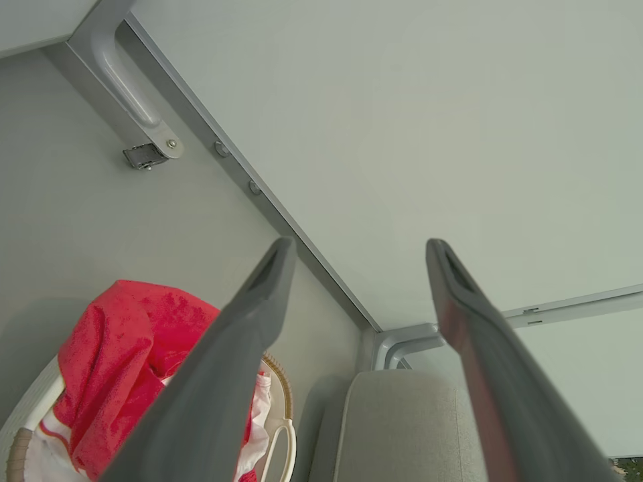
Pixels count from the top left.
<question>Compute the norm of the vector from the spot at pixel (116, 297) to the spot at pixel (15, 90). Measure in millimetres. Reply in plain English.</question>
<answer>Around 361 millimetres, point to point.</answer>
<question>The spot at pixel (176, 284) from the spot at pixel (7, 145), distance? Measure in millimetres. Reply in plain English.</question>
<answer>roughly 287 millimetres</answer>
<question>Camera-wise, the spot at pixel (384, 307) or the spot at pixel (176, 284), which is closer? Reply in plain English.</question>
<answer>The spot at pixel (176, 284), I think.</answer>
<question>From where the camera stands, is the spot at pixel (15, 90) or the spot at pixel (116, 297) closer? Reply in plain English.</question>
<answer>The spot at pixel (116, 297), it seems.</answer>
